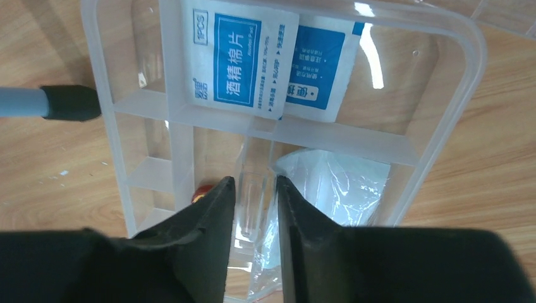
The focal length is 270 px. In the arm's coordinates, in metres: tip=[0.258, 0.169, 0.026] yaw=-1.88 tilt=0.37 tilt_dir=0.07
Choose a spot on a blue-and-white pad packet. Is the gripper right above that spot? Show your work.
Blue-and-white pad packet: at (241, 38)
Where the gripper would land: (258, 168)
Gap right in the image ≈ -0.005 m
Gap up in the image ≈ 0.074 m
Image right, in the arm's axes = (cos(yaw), sin(yaw)) = (cos(-1.88), sin(-1.88)) = (-0.304, -0.953)
Image up, in the arm's axes = (-sin(yaw), cos(yaw)) = (0.953, -0.304)
Move = gap right × image right + gap up × image up = -0.005 × (-0.304, -0.953) + 0.074 × (0.953, -0.304) = (0.072, -0.018) m
New position = tip + move = (0.258, 0.169) + (0.072, -0.018) = (0.330, 0.151) m
Distance to move = √(0.072² + (-0.018)²) = 0.074 m
Lined up (within 0.02 m)? 0.074 ≥ 0.02, so no
